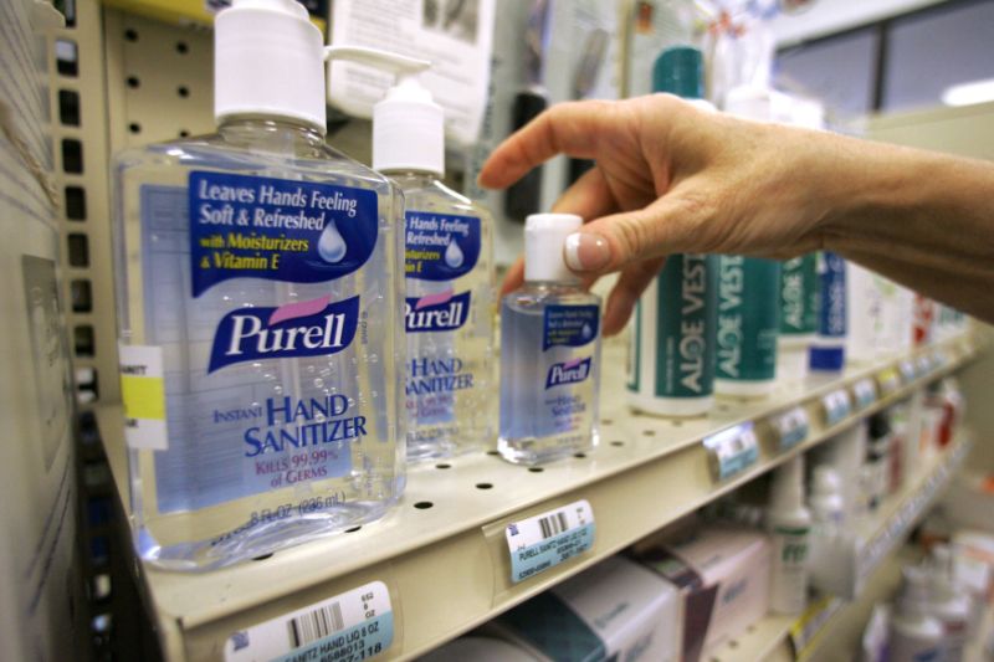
* **real length of the white pump dispenser cap at (x=401, y=114):** 55 mm.
* **the medium purell hand sanitizer bottle at (x=436, y=270) estimated length:** 168 mm.
* **the white pump dispenser cap at (x=401, y=114) distance from viewpoint:** 261 mm.
* **distance from camera to the medium purell hand sanitizer bottle at (x=436, y=270):** 271 mm.
